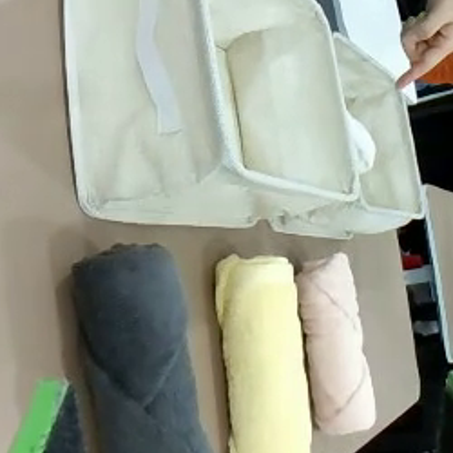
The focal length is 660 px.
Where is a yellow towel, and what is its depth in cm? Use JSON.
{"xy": [256, 294], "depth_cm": 59.6}
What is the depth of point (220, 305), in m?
0.616
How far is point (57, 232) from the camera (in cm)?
45.8
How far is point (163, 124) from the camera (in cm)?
46.8
